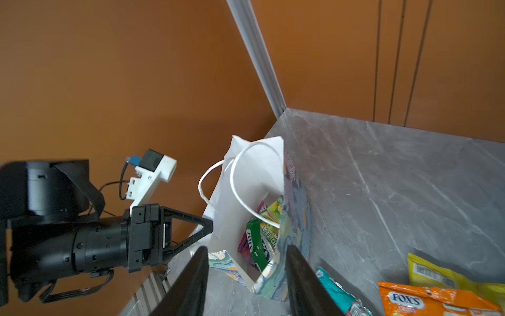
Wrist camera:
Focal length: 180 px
To separate the yellow packet located at [427, 274] from the gripper, is it good advice to move the yellow packet located at [427, 274] toward the camera image's right? yes
Which direction of camera yaw, left or right, would take the yellow packet located at [427, 274] farther from the middle of the image? left
